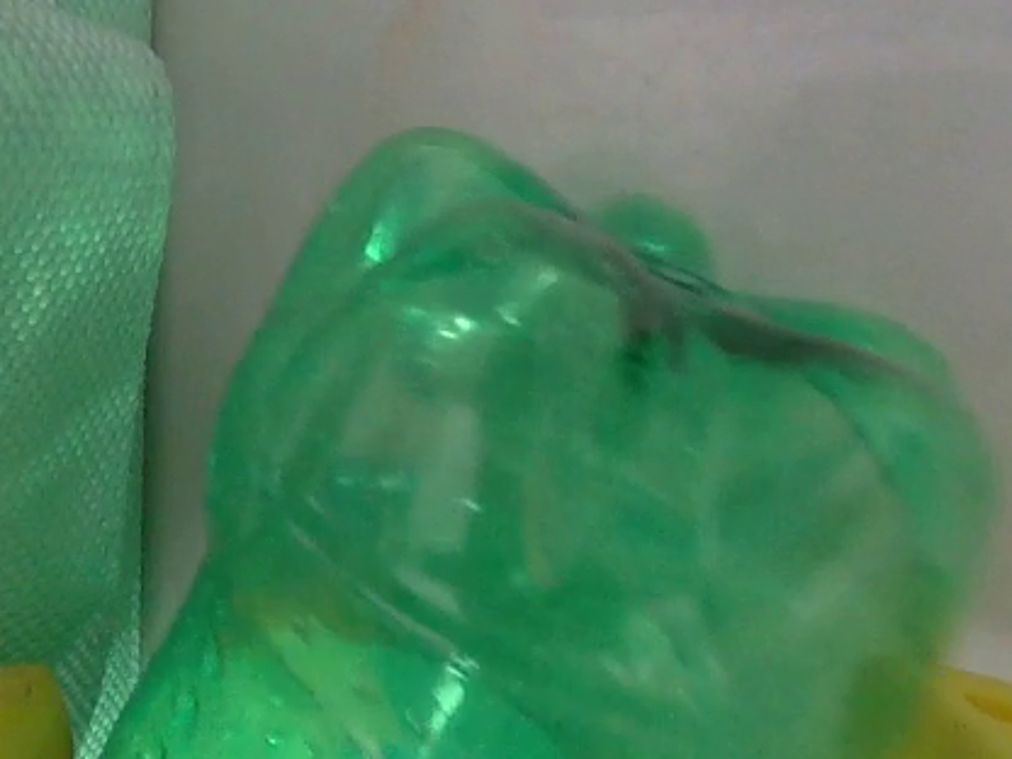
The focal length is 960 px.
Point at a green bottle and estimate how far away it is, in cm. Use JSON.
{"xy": [589, 572], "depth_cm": 8.7}
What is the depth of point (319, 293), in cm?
10.7
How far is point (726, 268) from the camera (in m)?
0.10
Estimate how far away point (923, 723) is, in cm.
8.1
